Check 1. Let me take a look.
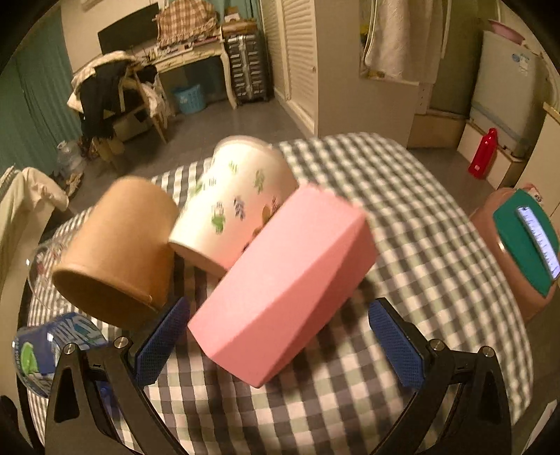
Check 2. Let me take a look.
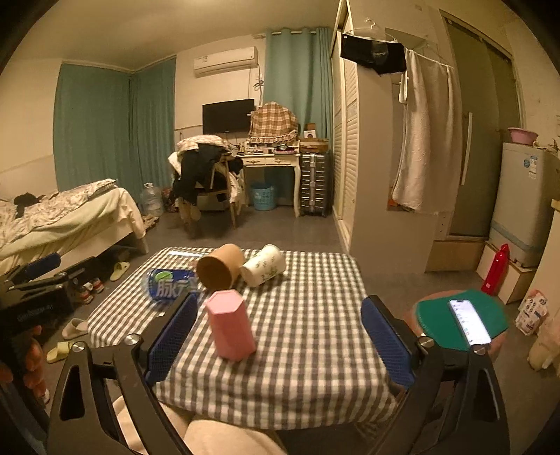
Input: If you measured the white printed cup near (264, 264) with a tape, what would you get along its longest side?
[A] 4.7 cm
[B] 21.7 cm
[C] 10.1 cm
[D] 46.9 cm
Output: C
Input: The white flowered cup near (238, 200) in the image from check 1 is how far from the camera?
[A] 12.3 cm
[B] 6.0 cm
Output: A
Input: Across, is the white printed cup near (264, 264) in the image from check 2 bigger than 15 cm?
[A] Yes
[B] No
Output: B
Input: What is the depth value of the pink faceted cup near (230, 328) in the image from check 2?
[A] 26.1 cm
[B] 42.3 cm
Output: A
